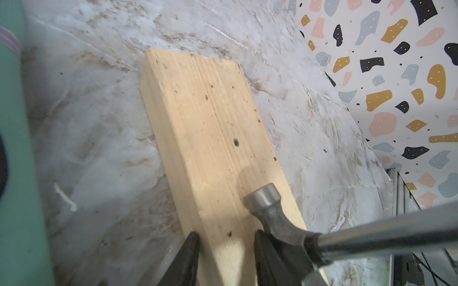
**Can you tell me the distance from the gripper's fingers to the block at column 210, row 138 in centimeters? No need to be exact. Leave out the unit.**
6

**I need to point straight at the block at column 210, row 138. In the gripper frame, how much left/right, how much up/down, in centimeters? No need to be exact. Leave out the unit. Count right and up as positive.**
-1, 5

